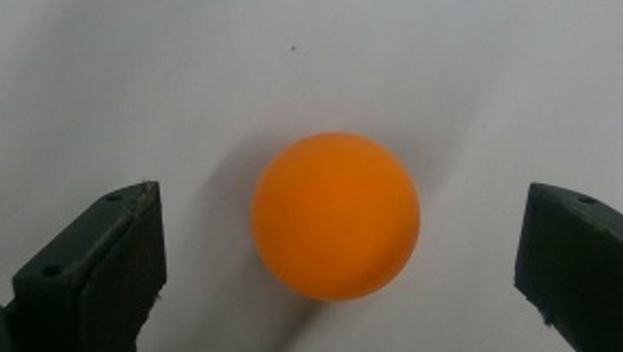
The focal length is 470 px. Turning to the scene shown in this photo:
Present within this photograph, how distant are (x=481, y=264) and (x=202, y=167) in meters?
0.090

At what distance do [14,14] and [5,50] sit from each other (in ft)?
0.036

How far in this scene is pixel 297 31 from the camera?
140 millimetres

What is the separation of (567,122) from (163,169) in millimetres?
124

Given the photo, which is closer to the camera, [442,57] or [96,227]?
[96,227]

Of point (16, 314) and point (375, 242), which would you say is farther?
point (375, 242)

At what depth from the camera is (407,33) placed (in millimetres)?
143

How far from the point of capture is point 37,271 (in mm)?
62

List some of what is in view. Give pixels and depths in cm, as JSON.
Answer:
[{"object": "orange ball", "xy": [336, 214], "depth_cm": 10.2}]

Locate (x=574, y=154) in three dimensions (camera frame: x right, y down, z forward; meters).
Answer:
(0.081, -0.007, 0.146)

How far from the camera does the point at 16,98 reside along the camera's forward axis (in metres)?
0.134

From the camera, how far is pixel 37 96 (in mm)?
134

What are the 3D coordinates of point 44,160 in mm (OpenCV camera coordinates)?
(-78, -4, 135)

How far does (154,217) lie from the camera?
93mm

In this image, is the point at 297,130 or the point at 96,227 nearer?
the point at 96,227

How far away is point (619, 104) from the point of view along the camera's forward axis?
147 mm

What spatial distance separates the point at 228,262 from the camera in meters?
0.139

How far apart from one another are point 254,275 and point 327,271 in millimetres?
40
